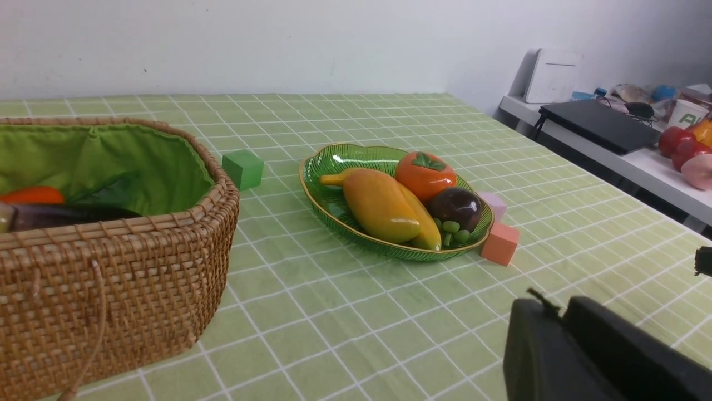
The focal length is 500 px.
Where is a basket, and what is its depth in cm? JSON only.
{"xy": [110, 278], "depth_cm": 30.6}
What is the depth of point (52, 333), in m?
0.307
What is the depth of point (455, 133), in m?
0.939
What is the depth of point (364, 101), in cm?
96.4
